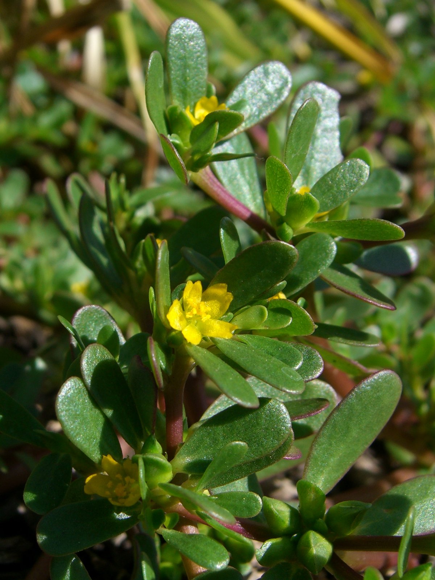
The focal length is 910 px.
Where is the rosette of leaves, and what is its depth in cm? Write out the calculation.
Location: (195, 87)
Endpoints: (145, 84), (266, 116)
Size in the image = √((266 - 145)² + (116 - 84)²) = 125 px
Actual size ≈ 2.2 cm
Depth = focal length · actual size / size in the image = 910 · 2.2 / 125 = 16.0 cm
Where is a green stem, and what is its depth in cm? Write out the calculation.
Location: (175, 400)
Endpoints: (170, 460), (181, 347)
Size in the image = √((181 - 170)² + (460 - 347)²) = 114 px
Actual size ≈ 1.8 cm
Depth = focal length · actual size / size in the image = 910 · 1.8 / 114 = 14.4 cm
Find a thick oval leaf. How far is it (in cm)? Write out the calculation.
Location: (237, 431)
Endpoints: (173, 463), (290, 421)
Size in the image = √((290 - 173)² + (463 - 421)²) = 124 px
Actual size ≈ 1.9 cm
Depth = focal length · actual size / size in the image = 910 · 1.9 / 124 = 13.9 cm
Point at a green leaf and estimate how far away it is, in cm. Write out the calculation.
Location: (351, 429)
Endpoints: (311, 482), (394, 373)
Size in the image = √((394 - 311)² + (482 - 373)²) = 137 px
Actual size ≈ 2.3 cm
Depth = focal length · actual size / size in the image = 910 · 2.3 / 137 = 15.3 cm
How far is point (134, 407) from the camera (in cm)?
14.6
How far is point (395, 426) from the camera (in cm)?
20.2
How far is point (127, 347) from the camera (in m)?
0.152
